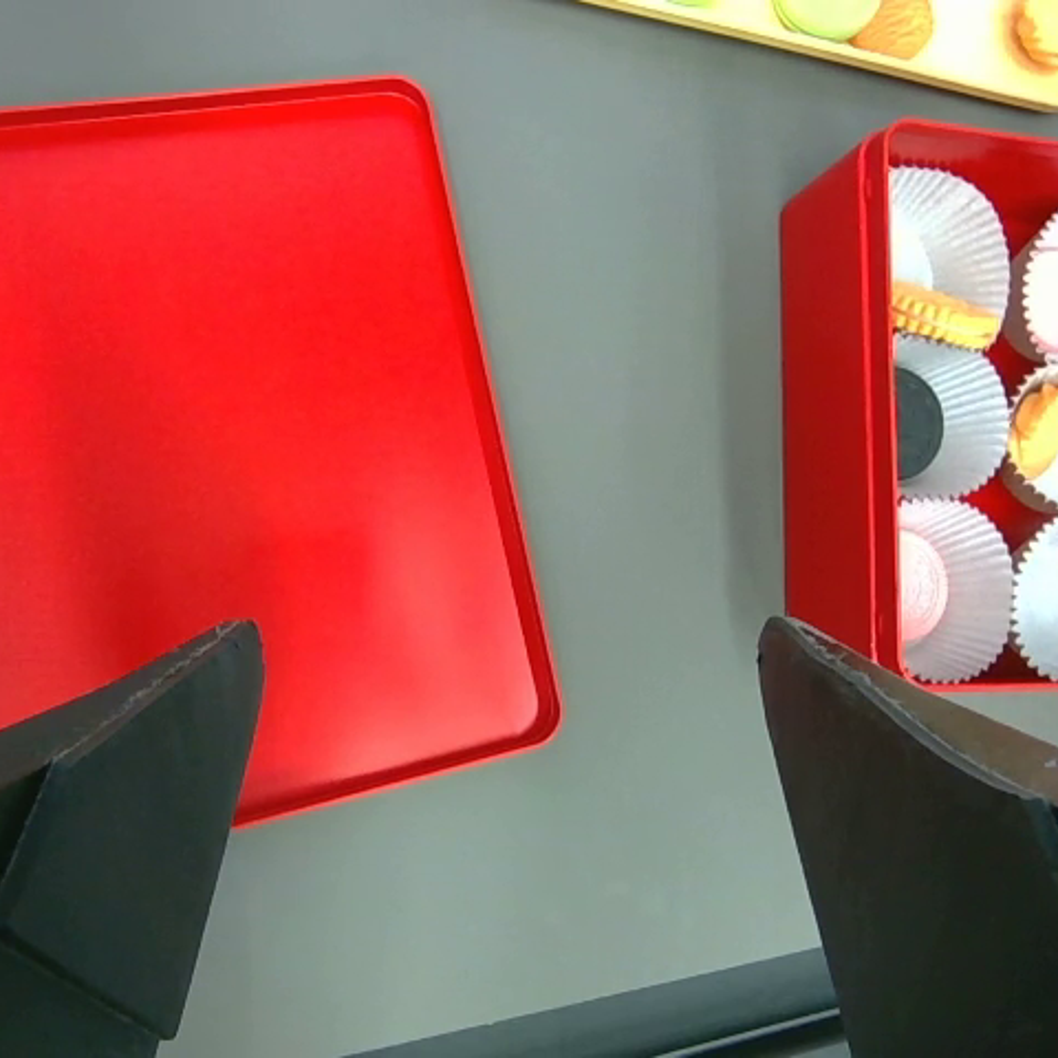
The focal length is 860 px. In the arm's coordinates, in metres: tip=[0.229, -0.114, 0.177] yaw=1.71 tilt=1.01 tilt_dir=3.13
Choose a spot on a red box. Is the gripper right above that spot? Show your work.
Red box: pixel (836, 331)
Where the gripper would land: (404, 639)
Gap right in the picture ≈ 0.152 m
Gap up in the picture ≈ 0.112 m
Picture right, in the arm's axes = (cos(yaw), sin(yaw)) = (cos(1.71), sin(1.71)) = (-0.139, 0.990)
Picture up, in the arm's axes = (-sin(yaw), cos(yaw)) = (-0.990, -0.139)
Move = gap right * picture right + gap up * picture up = 0.152 * (-0.139, 0.990) + 0.112 * (-0.990, -0.139) = (-0.132, 0.135) m
Goal = tip + move = (0.229, -0.114) + (-0.132, 0.135) = (0.097, 0.021) m
Length of the move = sqrt((-0.132)^2 + 0.135^2) = 0.189 m
Lined up (within 0.02 m)? 0.189 >= 0.02, so no
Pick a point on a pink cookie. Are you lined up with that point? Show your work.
Pink cookie: pixel (920, 563)
Where the gripper would land: (404, 639)
Gap right in the picture ≈ 0.204 m
Gap up in the picture ≈ 0.030 m
Picture right, in the arm's axes = (cos(yaw), sin(yaw)) = (cos(1.71), sin(1.71)) = (-0.139, 0.990)
Picture up, in the arm's axes = (-sin(yaw), cos(yaw)) = (-0.990, -0.139)
Move = gap right * picture right + gap up * picture up = 0.204 * (-0.139, 0.990) + 0.030 * (-0.990, -0.139) = (-0.058, 0.198) m
Goal = tip + move = (0.229, -0.114) + (-0.058, 0.198) = (0.171, 0.084) m
Length of the move = sqrt((-0.058)^2 + 0.198^2) = 0.206 m
Lined up (within 0.02 m)? 0.206 >= 0.02, so no
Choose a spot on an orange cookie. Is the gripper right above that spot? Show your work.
Orange cookie: pixel (900, 31)
Where the gripper would land: (404, 639)
Gap right in the picture ≈ 0.205 m
Gap up in the picture ≈ 0.257 m
Picture right, in the arm's axes = (cos(yaw), sin(yaw)) = (cos(1.71), sin(1.71)) = (-0.139, 0.990)
Picture up, in the arm's axes = (-sin(yaw), cos(yaw)) = (-0.990, -0.139)
Move = gap right * picture right + gap up * picture up = 0.205 * (-0.139, 0.990) + 0.257 * (-0.990, -0.139) = (-0.283, 0.167) m
Goal = tip + move = (0.229, -0.114) + (-0.283, 0.167) = (-0.054, 0.053) m
Length of the move = sqrt((-0.283)^2 + 0.167^2) = 0.329 m
Lined up (within 0.02 m)? 0.329 >= 0.02, so no
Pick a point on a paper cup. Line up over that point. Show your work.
Paper cup: pixel (964, 640)
Where the gripper would land: (404, 639)
Gap right in the picture ≈ 0.215 m
Gap up in the picture ≈ 0.000 m
Picture right, in the arm's axes = (cos(yaw), sin(yaw)) = (cos(1.71), sin(1.71)) = (-0.139, 0.990)
Picture up, in the arm's axes = (-sin(yaw), cos(yaw)) = (-0.990, -0.139)
Move = gap right * picture right + gap up * picture up = 0.215 * (-0.139, 0.990) + 0.000 * (-0.990, -0.139) = (-0.030, 0.213) m
Goal = tip + move = (0.229, -0.114) + (-0.030, 0.213) = (0.199, 0.099) m
Length of the move = sqrt((-0.030)^2 + 0.213^2) = 0.215 m
Already lined up (within 0.02 m)? 0.215 >= 0.02, so no
